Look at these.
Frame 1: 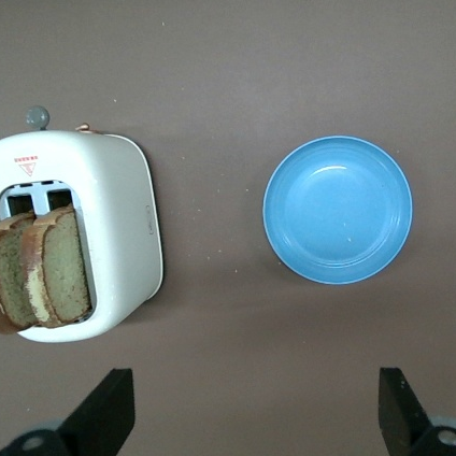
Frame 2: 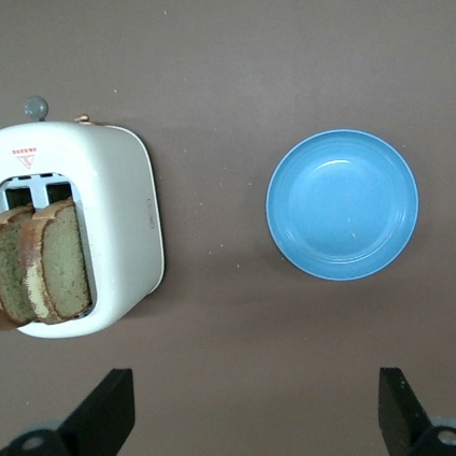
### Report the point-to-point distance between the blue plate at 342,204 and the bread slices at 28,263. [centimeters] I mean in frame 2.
36.7

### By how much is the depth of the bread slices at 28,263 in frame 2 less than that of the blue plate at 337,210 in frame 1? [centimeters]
22.2

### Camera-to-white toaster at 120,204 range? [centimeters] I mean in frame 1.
46.1

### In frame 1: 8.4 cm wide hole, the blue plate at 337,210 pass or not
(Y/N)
N

